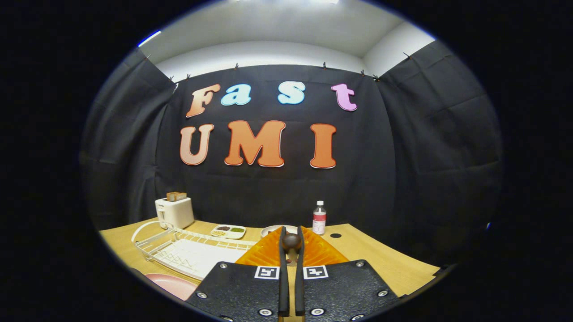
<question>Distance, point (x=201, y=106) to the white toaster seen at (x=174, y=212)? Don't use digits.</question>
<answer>Eight hundred thirty-three millimetres</answer>
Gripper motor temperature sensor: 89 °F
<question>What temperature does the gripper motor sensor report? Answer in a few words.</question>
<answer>89 °F</answer>
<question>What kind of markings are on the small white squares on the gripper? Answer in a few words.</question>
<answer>Black-and-white square marker patterns</answer>
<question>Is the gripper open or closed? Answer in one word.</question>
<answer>Closed</answer>
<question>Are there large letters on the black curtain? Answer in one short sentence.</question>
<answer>Yes, there are large letters on the black curtain.</answer>
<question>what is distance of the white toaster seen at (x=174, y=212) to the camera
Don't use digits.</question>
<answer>Four hundred fifty-eight millimetres</answer>
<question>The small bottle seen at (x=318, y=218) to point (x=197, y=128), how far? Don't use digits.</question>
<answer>Nine hundred fifty millimetres</answer>
